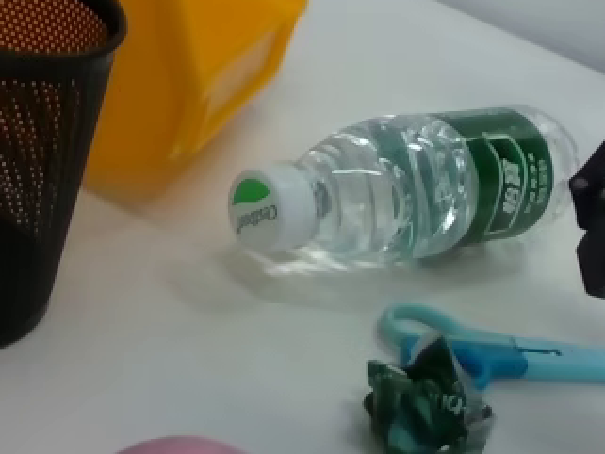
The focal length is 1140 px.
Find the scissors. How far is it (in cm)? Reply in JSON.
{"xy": [489, 356], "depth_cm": 42.7}
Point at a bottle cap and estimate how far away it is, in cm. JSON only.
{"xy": [272, 202], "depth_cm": 41.2}
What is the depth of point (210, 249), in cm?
44.6
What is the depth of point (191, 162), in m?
0.498
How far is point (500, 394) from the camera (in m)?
0.429
